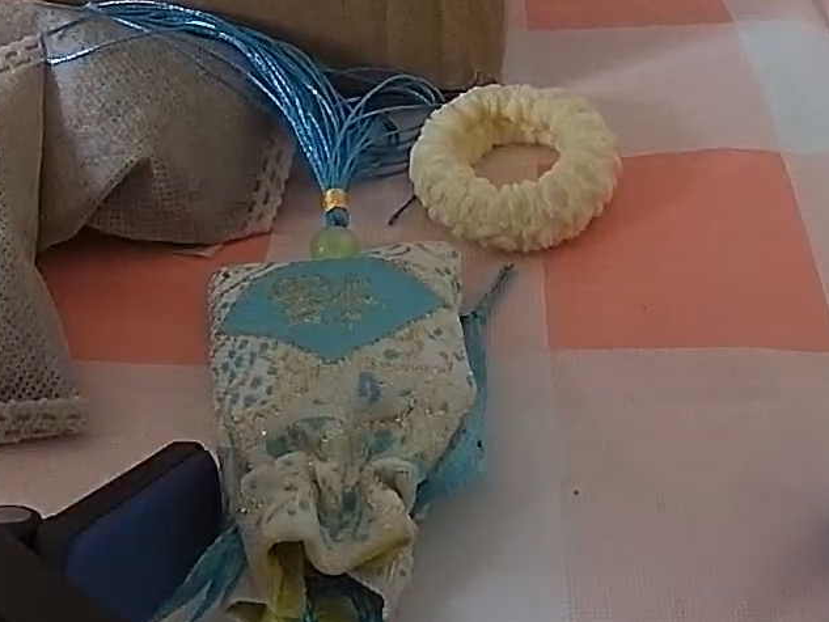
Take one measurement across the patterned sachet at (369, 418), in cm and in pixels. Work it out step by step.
Physical size ≈ 4.0 cm
Edge pixels: (215, 430), (479, 410)
Apparent size = √((479 - 215)² + (430 - 410)²) = 265 px
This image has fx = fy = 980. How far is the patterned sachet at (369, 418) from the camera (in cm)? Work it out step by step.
Depth = focal length × physical size / apparent size = 980 × 4.0 / 265 = 14.8 cm
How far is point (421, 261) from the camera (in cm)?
16.6
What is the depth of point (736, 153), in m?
0.213
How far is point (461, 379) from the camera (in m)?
0.147
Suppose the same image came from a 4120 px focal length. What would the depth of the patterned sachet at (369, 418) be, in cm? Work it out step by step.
Depth = focal length × physical size / apparent size = 4120 × 4.0 / 265 = 62.2 cm
